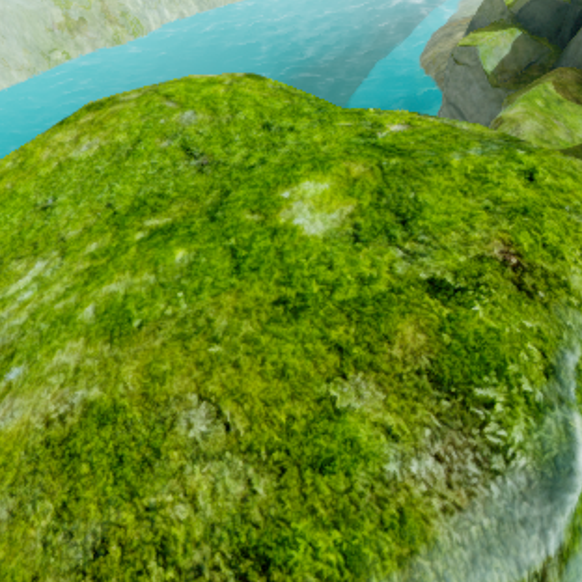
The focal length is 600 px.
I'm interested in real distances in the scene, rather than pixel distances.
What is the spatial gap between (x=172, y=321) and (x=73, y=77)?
35.8m

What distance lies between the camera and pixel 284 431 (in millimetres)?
1103

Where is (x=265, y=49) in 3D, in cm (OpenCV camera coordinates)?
(-182, -1642, 3998)

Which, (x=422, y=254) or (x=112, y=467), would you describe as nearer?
(x=112, y=467)

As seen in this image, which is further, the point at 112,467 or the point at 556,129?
the point at 556,129

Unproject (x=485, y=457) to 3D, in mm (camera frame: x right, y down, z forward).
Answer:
(319, 275, 1025)

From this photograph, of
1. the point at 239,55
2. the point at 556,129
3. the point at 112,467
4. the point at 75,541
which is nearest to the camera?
the point at 75,541

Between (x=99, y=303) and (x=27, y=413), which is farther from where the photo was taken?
(x=99, y=303)

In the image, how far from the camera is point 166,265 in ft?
4.93

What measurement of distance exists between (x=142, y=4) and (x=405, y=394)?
136ft

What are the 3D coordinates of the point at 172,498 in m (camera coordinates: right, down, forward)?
(-0.22, 0.37, 1.07)

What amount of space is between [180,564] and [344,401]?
40cm

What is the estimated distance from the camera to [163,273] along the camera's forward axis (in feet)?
4.87

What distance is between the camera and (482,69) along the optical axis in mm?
19076

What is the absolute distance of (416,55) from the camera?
1224 inches

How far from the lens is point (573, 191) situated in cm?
147

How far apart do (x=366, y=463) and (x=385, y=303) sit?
13.3 inches

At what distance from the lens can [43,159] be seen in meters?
2.34

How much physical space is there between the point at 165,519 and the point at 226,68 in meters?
39.6

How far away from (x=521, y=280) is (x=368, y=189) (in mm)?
483

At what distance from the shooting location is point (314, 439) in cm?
109

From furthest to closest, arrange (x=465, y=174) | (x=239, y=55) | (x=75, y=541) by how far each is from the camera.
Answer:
(x=239, y=55), (x=465, y=174), (x=75, y=541)

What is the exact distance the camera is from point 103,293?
4.91ft
